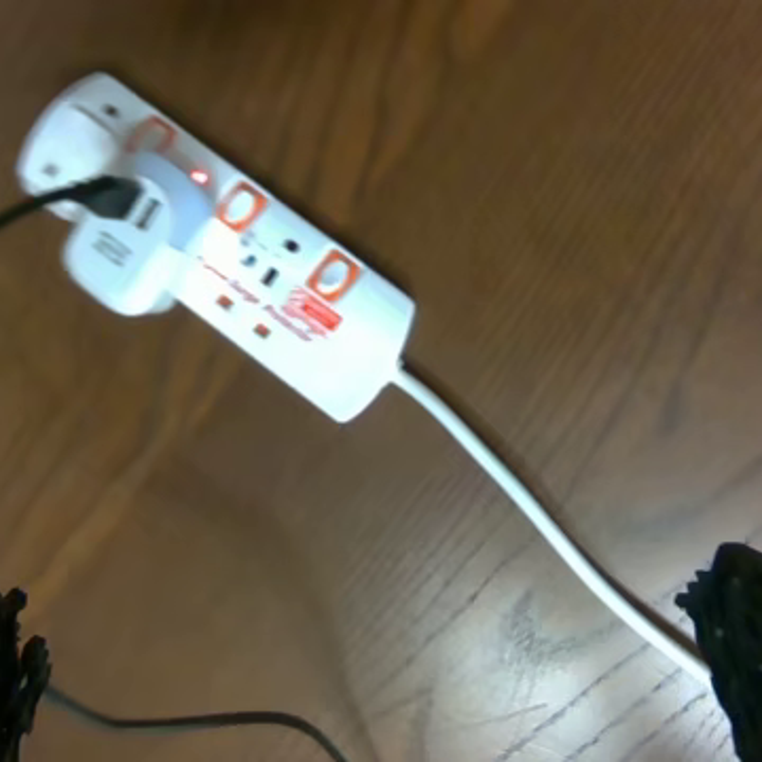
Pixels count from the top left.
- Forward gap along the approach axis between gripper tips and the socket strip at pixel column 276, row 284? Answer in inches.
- The fingertips would draw even with the socket strip at pixel column 276, row 284 after a forward move of 9.2 inches.
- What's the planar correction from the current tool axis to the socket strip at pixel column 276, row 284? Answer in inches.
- To line the gripper up with the socket strip at pixel column 276, row 284 in its own frame, it should move 1.1 inches left and 0.9 inches down.
